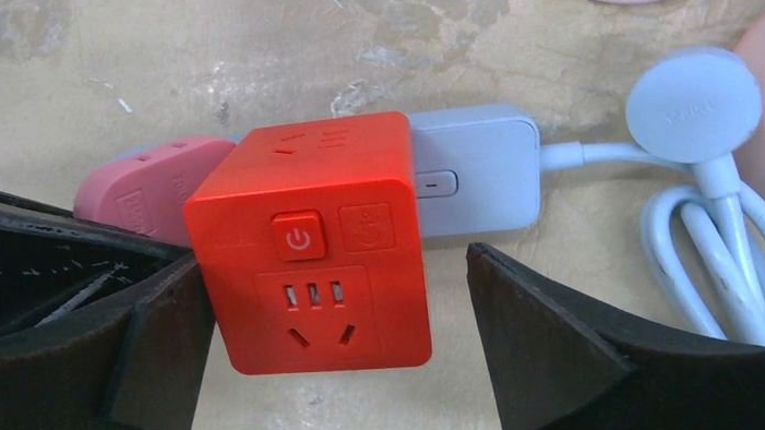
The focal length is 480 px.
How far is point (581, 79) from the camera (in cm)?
19.6
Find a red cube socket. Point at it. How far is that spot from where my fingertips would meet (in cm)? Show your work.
Where the fingertips would meet: pixel (345, 263), depth ~ 14.8 cm
Red cube socket: pixel (302, 221), depth ~ 11.5 cm
Forward = object depth - fingertip depth = 11.5 - 14.8 = -3.3 cm
Right of the fingertips ~ -1.0 cm
Down from the fingertips ~ -1.6 cm
Straight-line distance = sqrt(forward**2 + right**2 + down**2) = sqrt((-3.3)**2 + (-1.0)**2 + (-1.6)**2) = 3.8 cm
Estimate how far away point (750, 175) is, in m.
0.166
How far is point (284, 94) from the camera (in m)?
0.218
